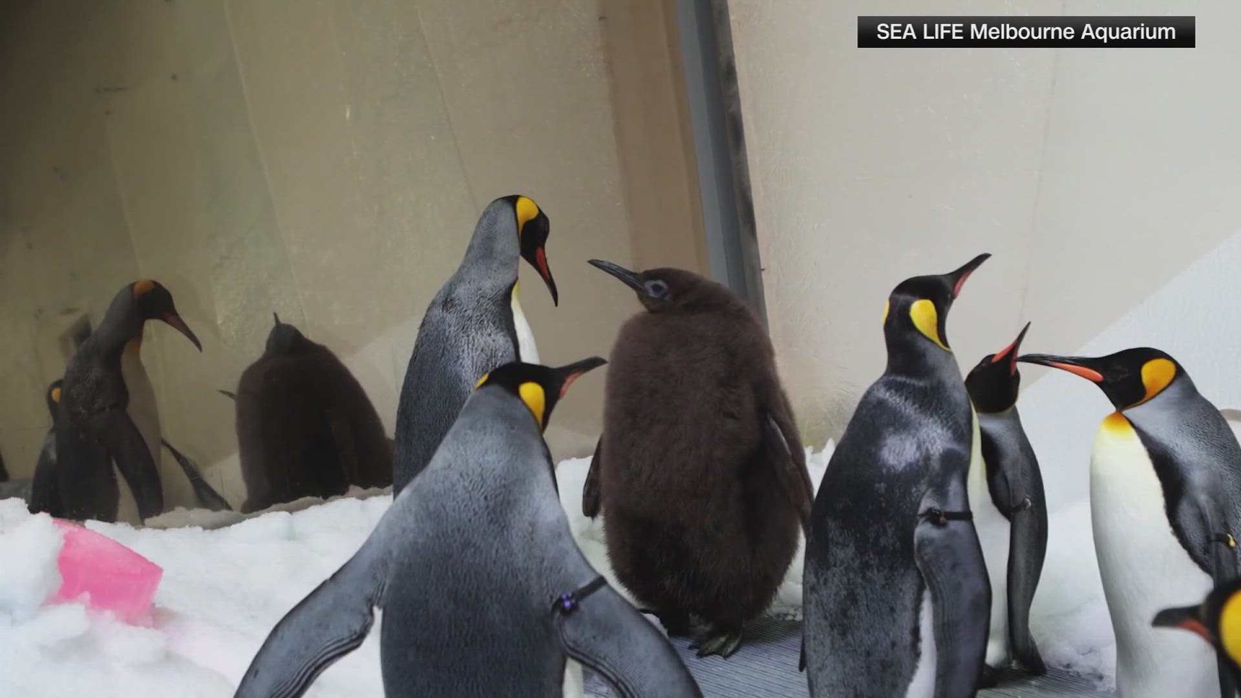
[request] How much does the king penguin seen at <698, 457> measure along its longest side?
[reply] 2.7 ft
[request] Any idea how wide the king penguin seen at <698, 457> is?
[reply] 1.5 ft
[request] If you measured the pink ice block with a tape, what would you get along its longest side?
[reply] 0.8 ft
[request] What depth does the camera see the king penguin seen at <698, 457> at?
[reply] 10.4 ft
